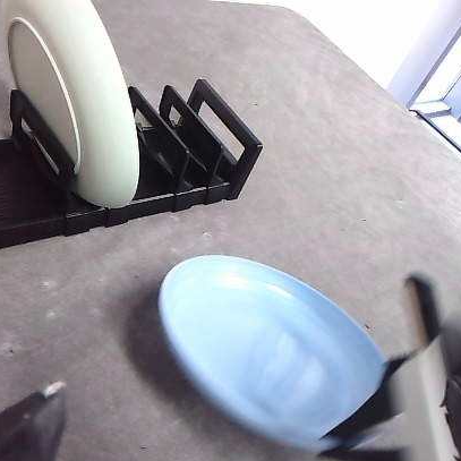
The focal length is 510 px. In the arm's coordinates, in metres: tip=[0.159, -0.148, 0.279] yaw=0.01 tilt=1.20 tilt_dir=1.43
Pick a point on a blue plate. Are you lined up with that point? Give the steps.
Blue plate: at (276, 356)
Going straight down, the gripper lands: below the picture
Error right in the picture ≈ 0.108 m
Error up in the picture ≈ 0.212 m
Picture right, in the arm's axes = (cos(yaw), sin(yaw)) = (cos(0.01), sin(0.01)) = (1.000, 0.010)
Picture up, in the arm's axes = (-sin(yaw), cos(yaw)) = (-0.010, 1.000)
Move = error right * picture right + error up * picture up = 0.108 * (1.000, 0.010) + 0.212 * (-0.010, 1.000) = (0.106, 0.213) m
Target = tip + move = (0.159, -0.148) + (0.106, 0.213) = (0.265, 0.065) m
Length of the move = sqrt(0.106^2 + 0.213^2) = 0.238 m
Lined up (within 0.02 m)? 0.238 >= 0.02, so no
